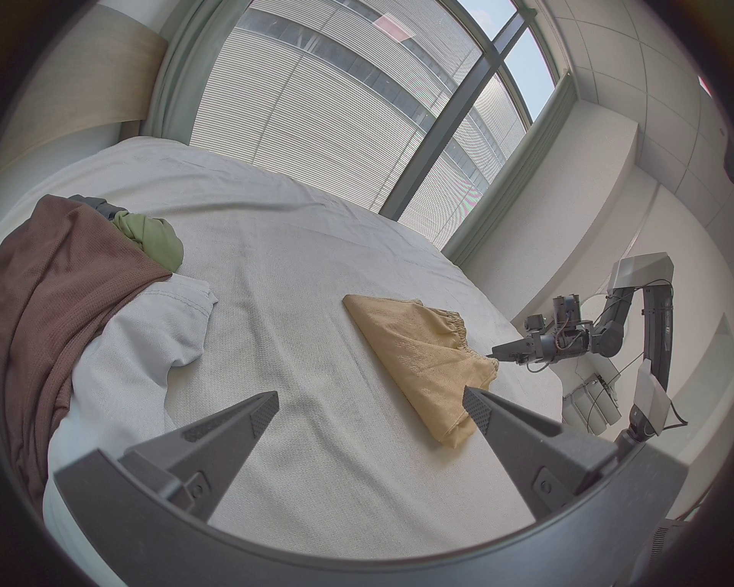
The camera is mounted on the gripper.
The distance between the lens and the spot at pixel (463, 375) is 26.4cm.
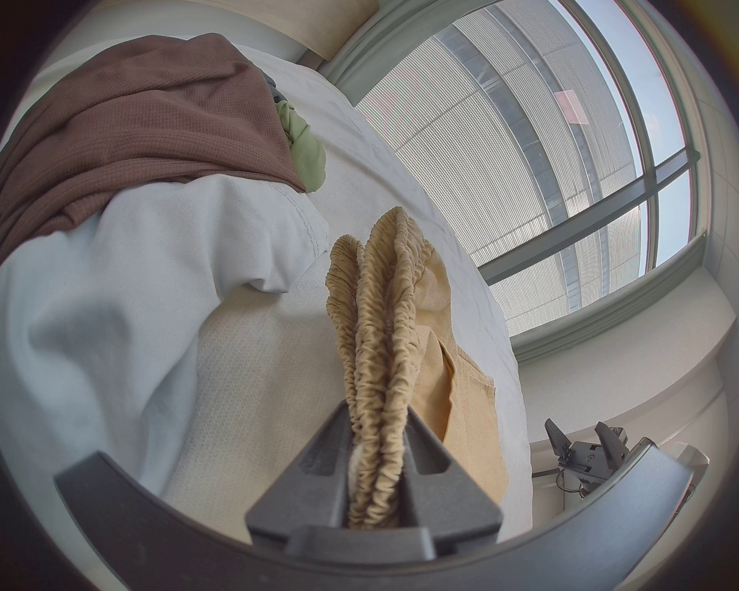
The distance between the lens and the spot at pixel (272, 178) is 13.0cm.
